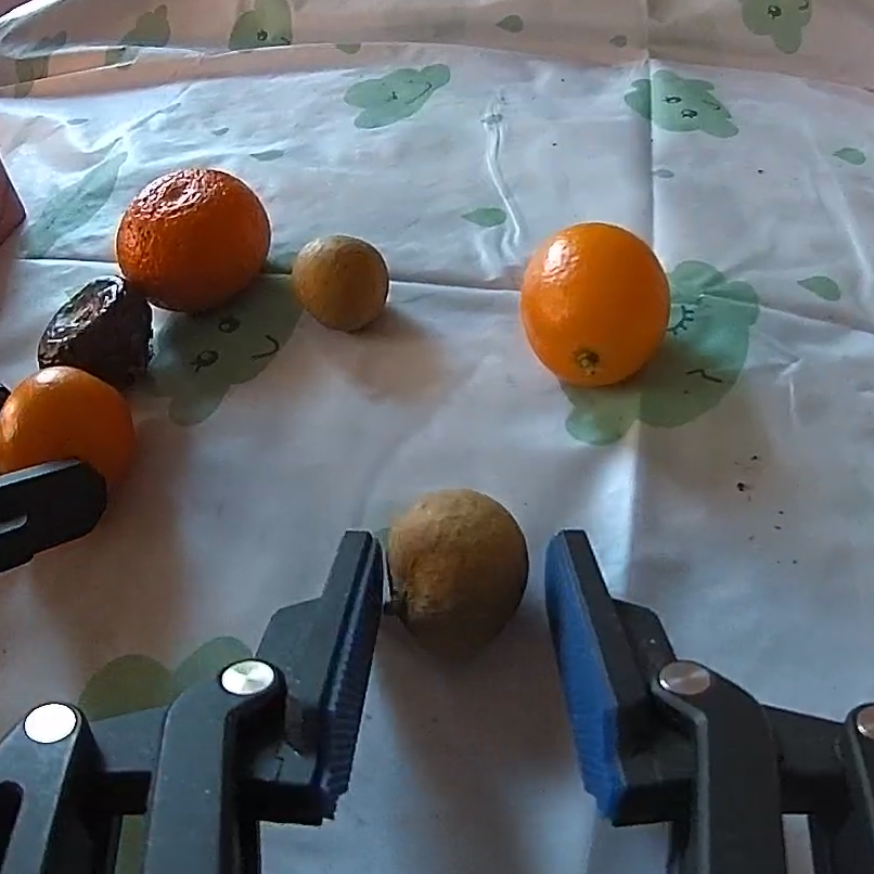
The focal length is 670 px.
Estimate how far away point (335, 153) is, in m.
0.25
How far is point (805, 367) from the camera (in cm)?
15.4
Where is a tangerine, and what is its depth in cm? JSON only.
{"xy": [598, 305], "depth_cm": 14.2}
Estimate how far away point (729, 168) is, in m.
0.22
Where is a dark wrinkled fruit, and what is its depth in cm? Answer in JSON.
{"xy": [103, 330], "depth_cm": 15.7}
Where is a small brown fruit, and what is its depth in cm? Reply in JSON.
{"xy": [459, 550], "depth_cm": 10.6}
